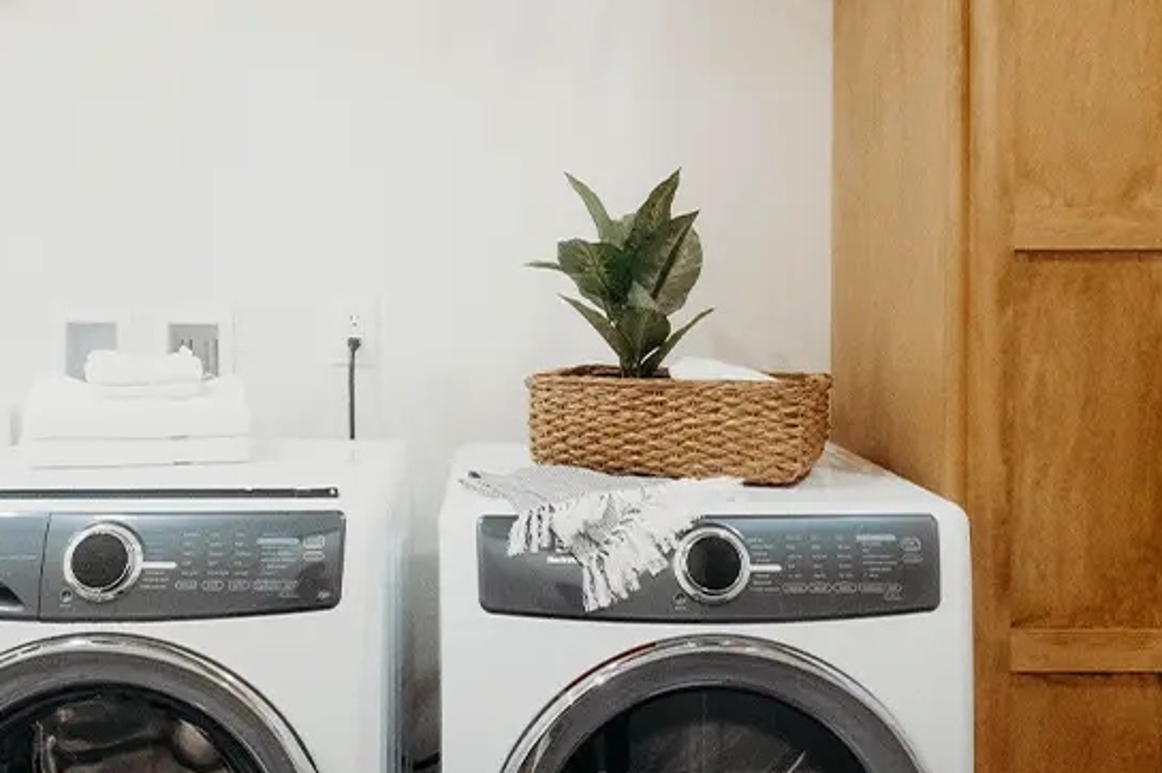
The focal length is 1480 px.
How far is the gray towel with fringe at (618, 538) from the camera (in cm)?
181.2
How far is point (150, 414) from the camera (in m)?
2.10
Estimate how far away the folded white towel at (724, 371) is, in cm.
208.0
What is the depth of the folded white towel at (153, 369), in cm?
214.1
